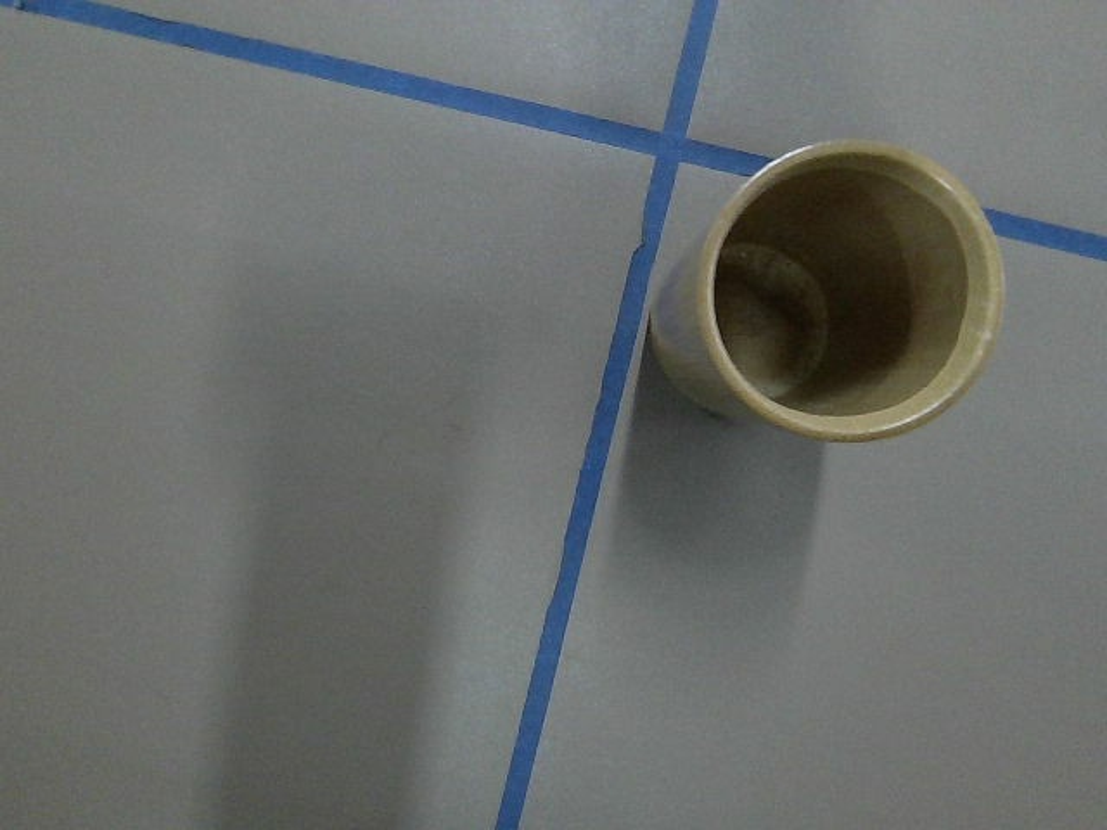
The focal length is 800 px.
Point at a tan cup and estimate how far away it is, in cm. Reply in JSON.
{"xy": [836, 306], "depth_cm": 32.5}
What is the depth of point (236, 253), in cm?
34.5
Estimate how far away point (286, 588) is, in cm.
35.1
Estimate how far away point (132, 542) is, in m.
0.351
